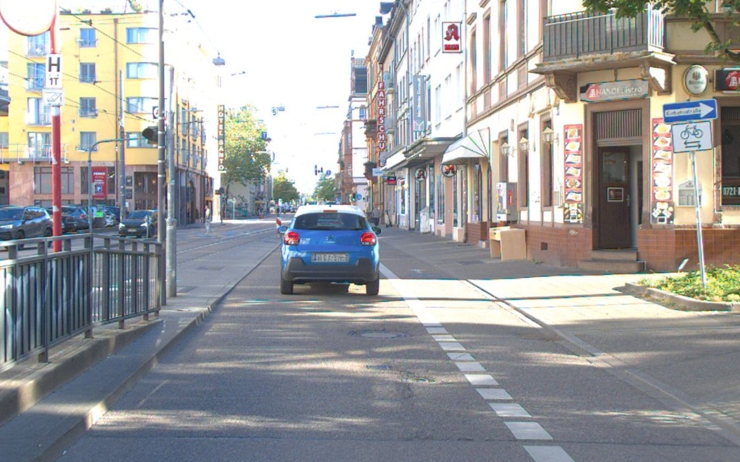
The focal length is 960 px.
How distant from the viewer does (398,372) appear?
929 centimetres

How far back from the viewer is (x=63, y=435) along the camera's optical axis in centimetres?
602

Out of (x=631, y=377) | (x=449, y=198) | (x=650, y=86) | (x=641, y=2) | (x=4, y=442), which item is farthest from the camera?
(x=449, y=198)

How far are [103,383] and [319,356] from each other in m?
2.82

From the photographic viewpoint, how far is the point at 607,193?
843 inches

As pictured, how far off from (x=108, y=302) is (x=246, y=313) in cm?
437

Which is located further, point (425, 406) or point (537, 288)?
point (537, 288)

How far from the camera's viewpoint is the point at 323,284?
16051 millimetres

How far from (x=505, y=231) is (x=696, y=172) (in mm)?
6732

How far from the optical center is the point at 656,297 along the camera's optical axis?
15660 mm

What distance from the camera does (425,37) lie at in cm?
4918

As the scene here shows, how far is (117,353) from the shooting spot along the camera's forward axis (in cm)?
941

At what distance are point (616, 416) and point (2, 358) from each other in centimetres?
449

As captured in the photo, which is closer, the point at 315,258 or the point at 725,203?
the point at 315,258

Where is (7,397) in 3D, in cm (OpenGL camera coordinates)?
(-235, -103, -623)

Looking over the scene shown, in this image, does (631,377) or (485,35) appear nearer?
(631,377)

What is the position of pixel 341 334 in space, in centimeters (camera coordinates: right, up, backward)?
(-36, -122, -1196)

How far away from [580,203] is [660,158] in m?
2.07

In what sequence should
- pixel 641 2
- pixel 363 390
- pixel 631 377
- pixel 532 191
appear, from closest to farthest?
pixel 363 390 → pixel 631 377 → pixel 641 2 → pixel 532 191

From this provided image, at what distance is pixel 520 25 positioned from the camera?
2623cm

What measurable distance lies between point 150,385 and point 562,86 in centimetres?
1461

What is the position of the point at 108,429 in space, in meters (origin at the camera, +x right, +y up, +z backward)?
(-1.80, -1.30, -6.64)

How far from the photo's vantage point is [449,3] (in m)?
40.7
